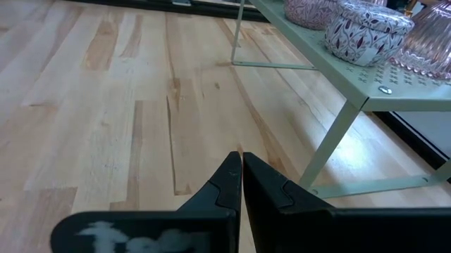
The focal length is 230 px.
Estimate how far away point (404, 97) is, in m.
0.166
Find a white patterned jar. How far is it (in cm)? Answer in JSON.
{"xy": [367, 31], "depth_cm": 17.2}
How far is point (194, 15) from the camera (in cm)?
64.0
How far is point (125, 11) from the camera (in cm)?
56.7
